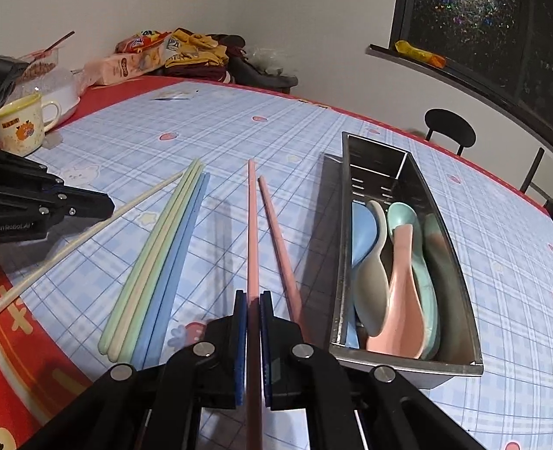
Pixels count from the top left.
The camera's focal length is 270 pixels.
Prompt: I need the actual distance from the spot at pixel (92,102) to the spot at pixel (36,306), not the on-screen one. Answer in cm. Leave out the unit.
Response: 53.5

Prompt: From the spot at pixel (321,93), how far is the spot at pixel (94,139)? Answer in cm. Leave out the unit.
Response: 112.9

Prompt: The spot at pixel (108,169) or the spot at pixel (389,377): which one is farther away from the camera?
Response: spot at pixel (108,169)

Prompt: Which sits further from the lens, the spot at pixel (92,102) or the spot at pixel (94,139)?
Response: spot at pixel (92,102)

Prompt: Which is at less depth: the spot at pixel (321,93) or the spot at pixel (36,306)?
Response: spot at pixel (36,306)

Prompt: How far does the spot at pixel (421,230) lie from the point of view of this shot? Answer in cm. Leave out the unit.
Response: 22.3

